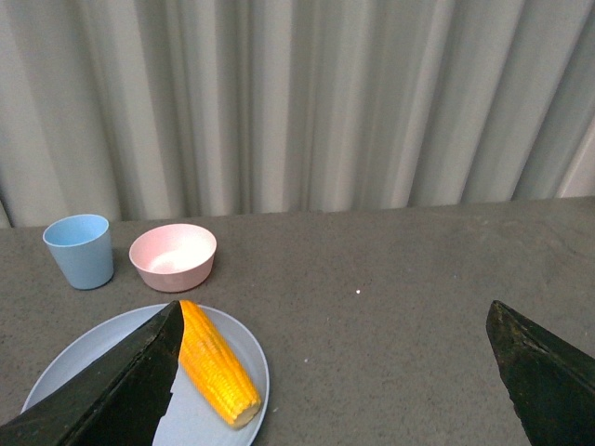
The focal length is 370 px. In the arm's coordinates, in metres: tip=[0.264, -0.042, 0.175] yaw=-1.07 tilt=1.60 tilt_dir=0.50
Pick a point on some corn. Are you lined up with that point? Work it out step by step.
Corn: pixel (207, 358)
Spot straight below the gripper: below the picture
Offset right in the picture: about -0.089 m
Offset up in the picture: about 0.182 m
Picture right, in the arm's axes = (cos(yaw), sin(yaw)) = (cos(-1.07), sin(-1.07)) = (0.480, -0.877)
Picture up, in the arm's axes = (-sin(yaw), cos(yaw)) = (0.877, 0.480)
Move = offset right * picture right + offset up * picture up = -0.089 * (0.480, -0.877) + 0.182 * (0.877, 0.480) = (0.117, 0.165) m
Goal = tip + move = (0.264, -0.042) + (0.117, 0.165) = (0.381, 0.123) m
Length of the move = sqrt(0.117^2 + 0.165^2) = 0.202 m
Lined up (within 0.02 m)? 0.202 >= 0.02, so no
